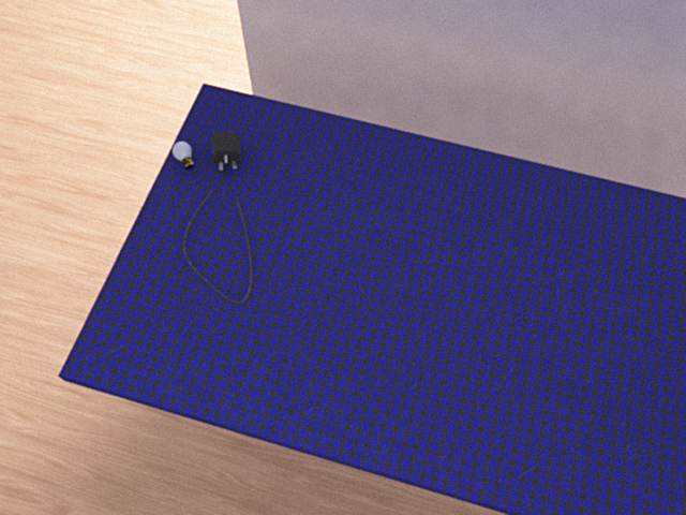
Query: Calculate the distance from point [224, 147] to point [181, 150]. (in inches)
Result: 3.0 in.
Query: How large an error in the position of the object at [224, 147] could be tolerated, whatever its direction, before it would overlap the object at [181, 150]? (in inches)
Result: 1.3 in.
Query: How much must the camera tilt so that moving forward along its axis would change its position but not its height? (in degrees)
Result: 64°.
